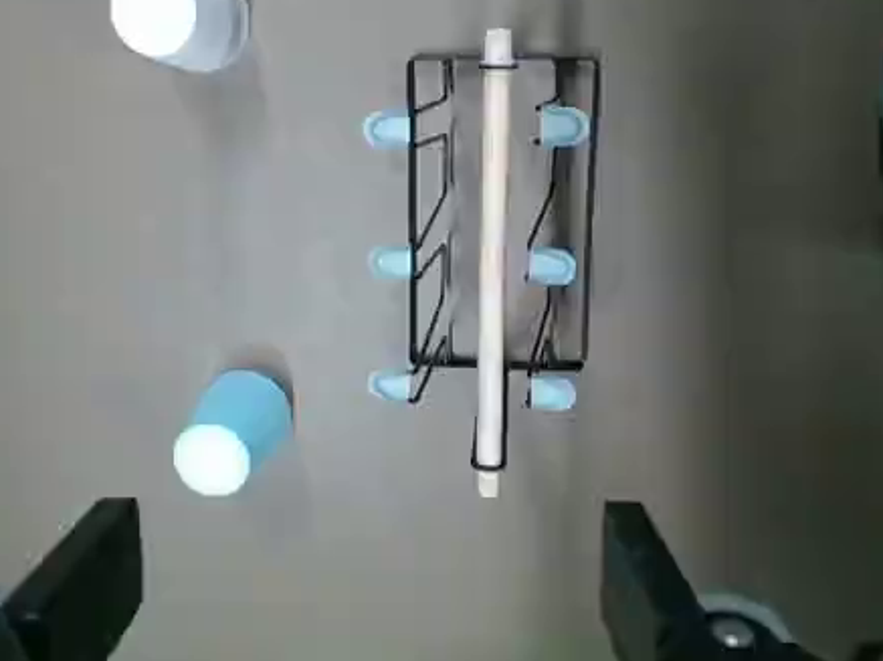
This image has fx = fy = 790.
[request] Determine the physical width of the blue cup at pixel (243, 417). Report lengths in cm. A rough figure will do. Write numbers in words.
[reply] Six centimetres.
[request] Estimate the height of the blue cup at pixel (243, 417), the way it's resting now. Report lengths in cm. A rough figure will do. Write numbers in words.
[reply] Nine centimetres.
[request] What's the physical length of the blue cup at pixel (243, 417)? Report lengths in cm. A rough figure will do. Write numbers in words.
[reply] Ten centimetres.
